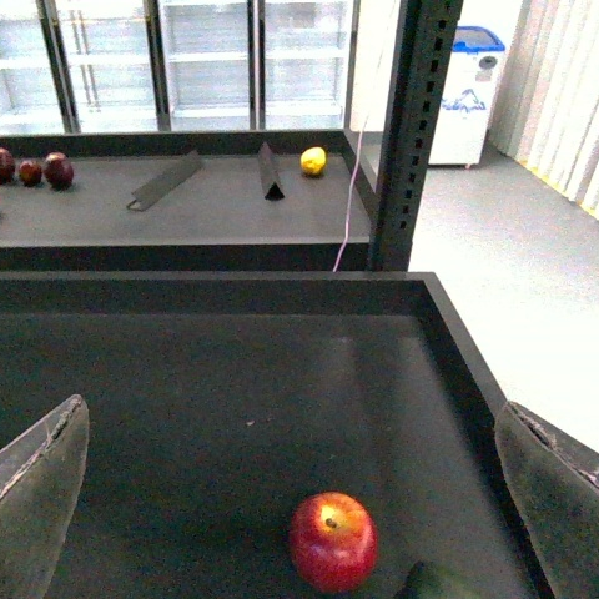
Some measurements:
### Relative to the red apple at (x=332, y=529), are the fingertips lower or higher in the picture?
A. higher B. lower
A. higher

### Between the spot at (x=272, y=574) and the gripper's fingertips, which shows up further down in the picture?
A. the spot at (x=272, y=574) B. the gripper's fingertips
A. the spot at (x=272, y=574)

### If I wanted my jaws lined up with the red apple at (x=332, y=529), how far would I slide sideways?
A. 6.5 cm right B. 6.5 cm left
A. 6.5 cm right

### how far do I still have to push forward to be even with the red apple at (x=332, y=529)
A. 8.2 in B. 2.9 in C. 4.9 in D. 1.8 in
A. 8.2 in

